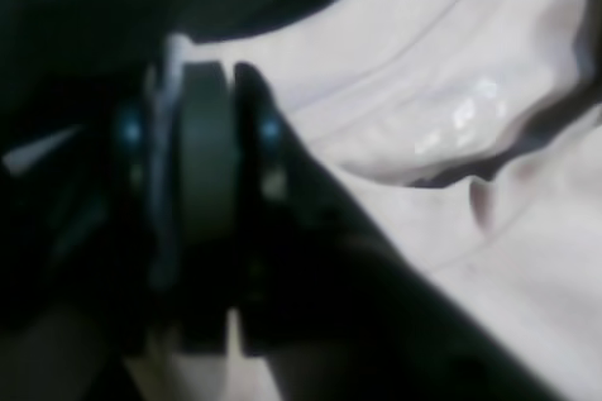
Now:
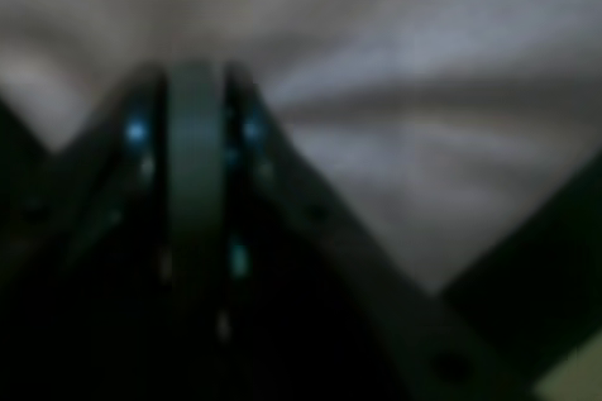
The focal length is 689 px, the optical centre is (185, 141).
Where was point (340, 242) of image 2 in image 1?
on the gripper
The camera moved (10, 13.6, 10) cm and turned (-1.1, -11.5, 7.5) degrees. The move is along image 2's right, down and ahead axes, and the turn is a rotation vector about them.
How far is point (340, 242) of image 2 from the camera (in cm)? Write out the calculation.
Same point in image 1: it moves with the camera, so can't triangulate
Depth by eye ≈ 8.0 cm
